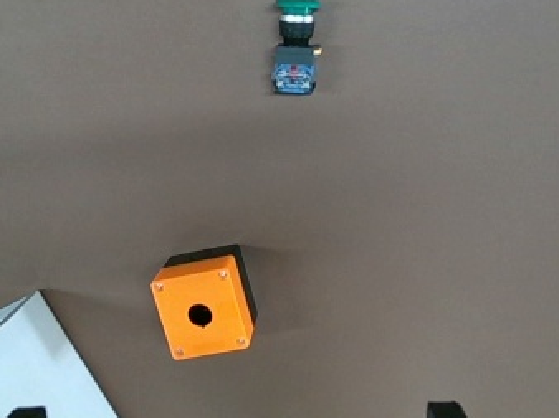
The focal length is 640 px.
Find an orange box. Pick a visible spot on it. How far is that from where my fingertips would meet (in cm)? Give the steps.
Where the fingertips would meet: pixel (239, 415), depth ≈ 16.4 cm
Orange box: pixel (202, 294), depth ≈ 55.4 cm
Forward = object depth − fingertip depth = 55.4 − 16.4 = 39.0 cm
Right of the fingertips ≈ -5.8 cm
Down from the fingertips ≈ 3.7 cm
Straight-line distance = √(forward² + right² + down²) = √(39.0² + (-5.8)² + 3.7²) = 39.6 cm
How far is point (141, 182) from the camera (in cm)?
59.9
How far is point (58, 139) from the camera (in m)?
0.597
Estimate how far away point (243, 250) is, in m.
0.607
